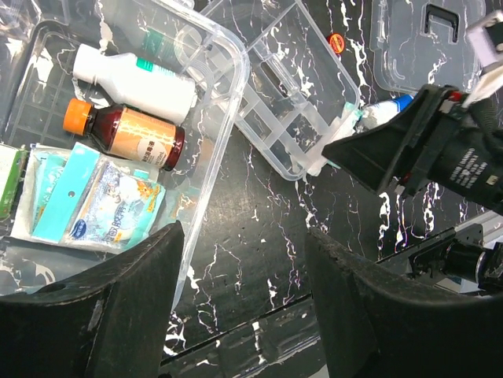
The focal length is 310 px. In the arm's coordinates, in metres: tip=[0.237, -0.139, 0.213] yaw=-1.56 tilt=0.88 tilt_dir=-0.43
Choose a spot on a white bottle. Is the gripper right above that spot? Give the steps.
White bottle: pixel (135, 82)
Going straight down, the gripper lands at: (190, 206)
Gap right in the picture ≈ -0.026 m
Gap up in the picture ≈ 0.101 m
Picture right, in the arm's axes = (cos(yaw), sin(yaw)) = (cos(-1.56), sin(-1.56)) = (0.011, -1.000)
Picture up, in the arm's axes = (-sin(yaw), cos(yaw)) = (1.000, 0.011)
Move = gap right × picture right + gap up × picture up = -0.026 × (0.011, -1.000) + 0.101 × (1.000, 0.011) = (0.101, 0.027) m
Goal = tip + move = (0.237, -0.139) + (0.101, 0.027) = (0.338, -0.112) m
Distance to move = √(0.101² + 0.027²) = 0.105 m
Lined up (within 0.02 m)? 0.105 ≥ 0.02, so no
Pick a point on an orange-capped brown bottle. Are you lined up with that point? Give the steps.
Orange-capped brown bottle: pixel (130, 134)
Going straight down, the gripper lands at: (190, 206)
Gap right in the picture ≈ -0.032 m
Gap up in the picture ≈ 0.056 m
Picture right, in the arm's axes = (cos(yaw), sin(yaw)) = (cos(-1.56), sin(-1.56)) = (0.011, -1.000)
Picture up, in the arm's axes = (-sin(yaw), cos(yaw)) = (1.000, 0.011)
Move = gap right × picture right + gap up × picture up = -0.032 × (0.011, -1.000) + 0.056 × (1.000, 0.011) = (0.056, 0.033) m
Goal = tip + move = (0.237, -0.139) + (0.056, 0.033) = (0.293, -0.106) m
Distance to move = √(0.056² + 0.033²) = 0.065 m
Lined up (within 0.02 m)? 0.065 ≥ 0.02, so no
